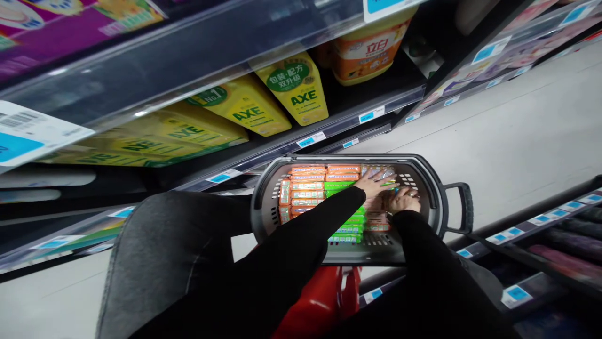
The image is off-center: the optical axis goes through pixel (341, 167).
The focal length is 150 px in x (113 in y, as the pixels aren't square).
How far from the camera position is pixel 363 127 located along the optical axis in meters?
0.671

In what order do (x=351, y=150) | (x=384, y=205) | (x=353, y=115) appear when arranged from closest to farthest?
1. (x=353, y=115)
2. (x=384, y=205)
3. (x=351, y=150)

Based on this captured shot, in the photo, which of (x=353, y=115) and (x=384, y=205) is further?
(x=384, y=205)

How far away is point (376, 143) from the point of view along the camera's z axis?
80.6 cm

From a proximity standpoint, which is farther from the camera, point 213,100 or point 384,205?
point 384,205

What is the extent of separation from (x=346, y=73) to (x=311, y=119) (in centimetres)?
15.1

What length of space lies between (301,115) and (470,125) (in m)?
0.909

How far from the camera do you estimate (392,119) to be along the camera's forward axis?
0.674m

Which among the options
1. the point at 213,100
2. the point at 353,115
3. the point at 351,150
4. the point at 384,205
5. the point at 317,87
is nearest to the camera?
the point at 213,100

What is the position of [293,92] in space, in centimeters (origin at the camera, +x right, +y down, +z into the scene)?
(-7.7, -16.0, 24.2)

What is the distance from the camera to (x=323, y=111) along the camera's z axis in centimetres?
34.7

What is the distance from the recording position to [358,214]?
470mm

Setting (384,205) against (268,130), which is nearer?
(268,130)

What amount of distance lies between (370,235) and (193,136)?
57.6cm

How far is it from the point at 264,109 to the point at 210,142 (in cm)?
17.1

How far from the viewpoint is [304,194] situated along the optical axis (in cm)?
47.8

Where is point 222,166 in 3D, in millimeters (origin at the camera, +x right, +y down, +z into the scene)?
(-315, -6, 399)

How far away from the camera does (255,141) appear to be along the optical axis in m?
0.396

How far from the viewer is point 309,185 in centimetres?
47.6

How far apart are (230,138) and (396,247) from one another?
0.575 meters

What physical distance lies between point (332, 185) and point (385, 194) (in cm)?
20.5

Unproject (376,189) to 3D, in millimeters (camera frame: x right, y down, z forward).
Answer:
(101, 82, 440)

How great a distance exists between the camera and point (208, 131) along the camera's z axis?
28.5 cm
